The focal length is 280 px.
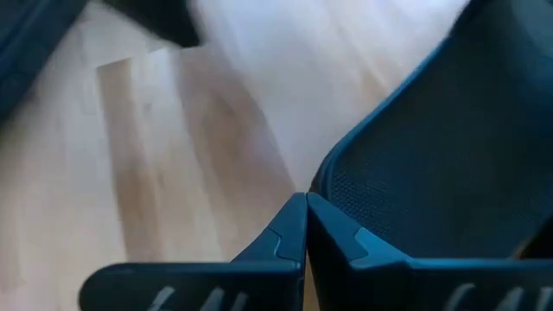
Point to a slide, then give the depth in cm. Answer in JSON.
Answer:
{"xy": [433, 164], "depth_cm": 14.9}

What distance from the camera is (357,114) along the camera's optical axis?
16.1 centimetres

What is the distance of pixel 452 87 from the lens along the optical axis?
0.543 ft

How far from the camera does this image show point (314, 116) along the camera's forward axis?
0.527 ft

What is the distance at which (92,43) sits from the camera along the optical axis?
177 mm

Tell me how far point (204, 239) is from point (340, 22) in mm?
161

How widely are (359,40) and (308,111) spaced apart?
0.211 ft

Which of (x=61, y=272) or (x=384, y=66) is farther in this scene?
(x=384, y=66)

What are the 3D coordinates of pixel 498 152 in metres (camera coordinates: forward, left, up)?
(0.151, -0.119, 0.002)

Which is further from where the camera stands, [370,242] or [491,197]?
[491,197]

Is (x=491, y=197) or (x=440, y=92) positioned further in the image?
(x=440, y=92)

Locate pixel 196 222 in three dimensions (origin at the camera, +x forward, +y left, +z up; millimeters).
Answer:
(138, 42, -33)

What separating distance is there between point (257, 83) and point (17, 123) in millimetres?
138

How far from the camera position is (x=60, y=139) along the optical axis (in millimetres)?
153

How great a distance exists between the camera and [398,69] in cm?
17.3

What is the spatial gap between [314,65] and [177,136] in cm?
9.2

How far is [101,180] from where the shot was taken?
145 mm

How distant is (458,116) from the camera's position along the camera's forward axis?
159 mm
